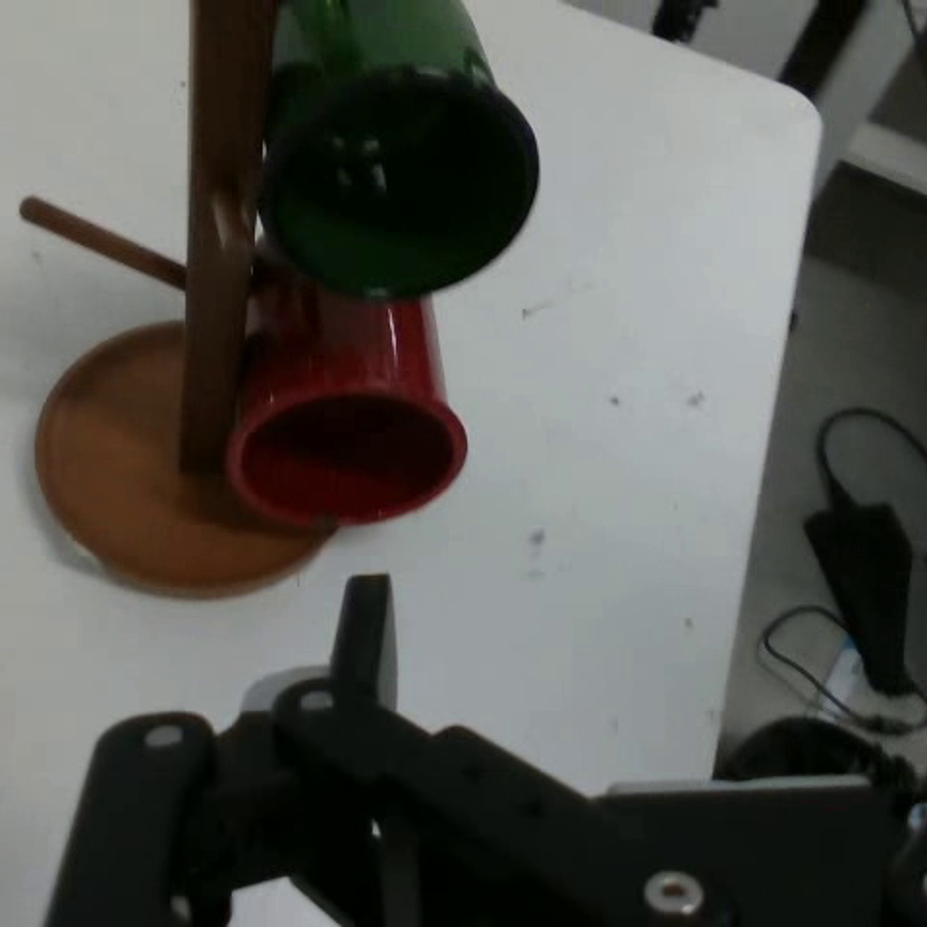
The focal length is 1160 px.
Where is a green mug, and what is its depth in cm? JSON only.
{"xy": [402, 163], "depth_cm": 43.0}
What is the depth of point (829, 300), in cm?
141.9
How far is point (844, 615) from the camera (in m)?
1.185
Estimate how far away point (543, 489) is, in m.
0.584
